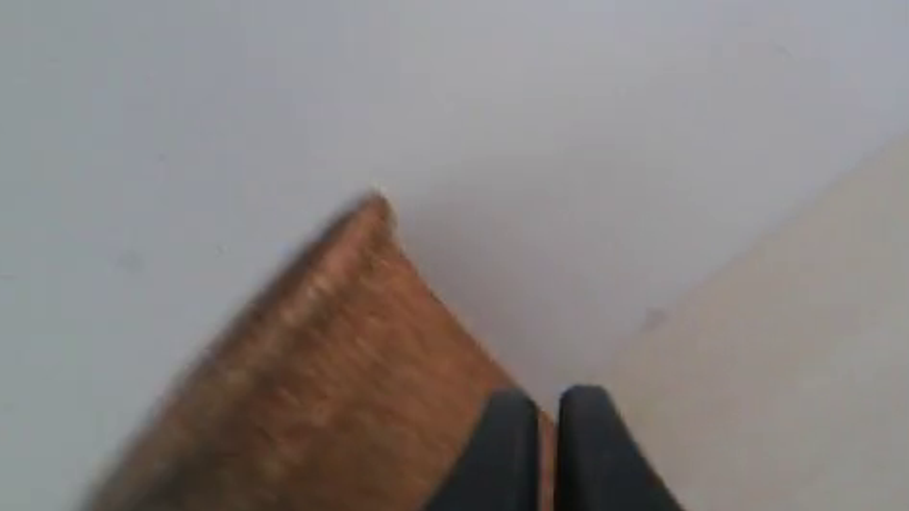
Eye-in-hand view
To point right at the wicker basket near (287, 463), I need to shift 130 millimeters left and 224 millimeters down.
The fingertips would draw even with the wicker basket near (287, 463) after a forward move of 310 millimeters.
